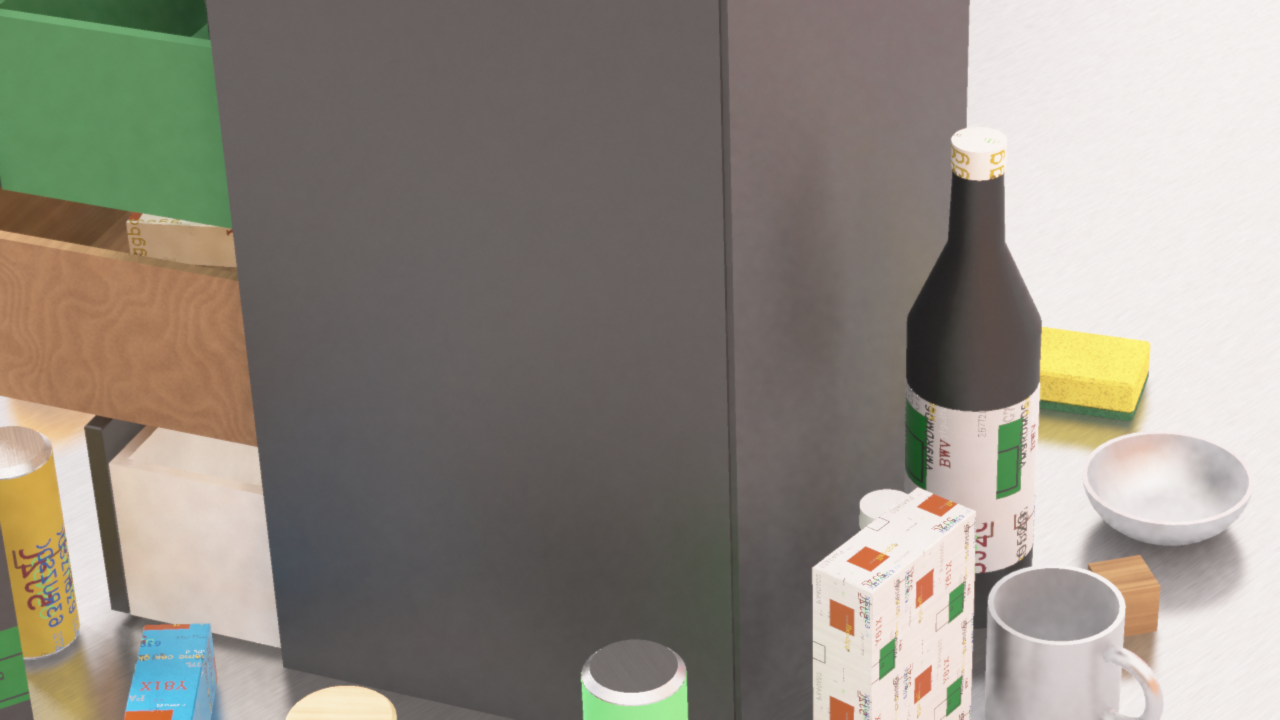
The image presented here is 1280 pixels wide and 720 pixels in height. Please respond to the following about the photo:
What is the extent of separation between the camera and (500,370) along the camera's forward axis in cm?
162.1

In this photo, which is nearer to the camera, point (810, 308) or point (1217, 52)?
point (810, 308)

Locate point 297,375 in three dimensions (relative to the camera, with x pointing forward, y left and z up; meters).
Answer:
(1.676, 0.186, -0.008)

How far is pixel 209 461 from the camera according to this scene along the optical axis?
1.877 m

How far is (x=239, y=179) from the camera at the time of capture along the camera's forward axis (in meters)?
1.623

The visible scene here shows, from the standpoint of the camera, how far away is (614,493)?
5.360 ft

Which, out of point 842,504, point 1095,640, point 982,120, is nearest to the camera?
point 1095,640

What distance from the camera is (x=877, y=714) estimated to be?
159.0cm

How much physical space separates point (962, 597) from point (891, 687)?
67 millimetres

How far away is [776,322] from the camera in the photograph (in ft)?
5.315

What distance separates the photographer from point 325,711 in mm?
1582

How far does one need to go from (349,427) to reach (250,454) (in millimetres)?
262

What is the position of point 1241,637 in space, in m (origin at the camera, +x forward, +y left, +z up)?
(1.787, -0.348, -0.161)

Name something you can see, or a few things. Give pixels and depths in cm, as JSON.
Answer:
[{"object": "mug", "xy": [1062, 667], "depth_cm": 166.9}, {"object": "sponge", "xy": [1092, 373], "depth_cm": 198.7}]

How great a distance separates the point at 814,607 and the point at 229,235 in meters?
0.501

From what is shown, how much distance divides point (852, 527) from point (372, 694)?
14.29 inches

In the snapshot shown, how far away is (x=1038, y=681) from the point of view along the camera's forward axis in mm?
1677

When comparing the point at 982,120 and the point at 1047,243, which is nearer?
the point at 1047,243
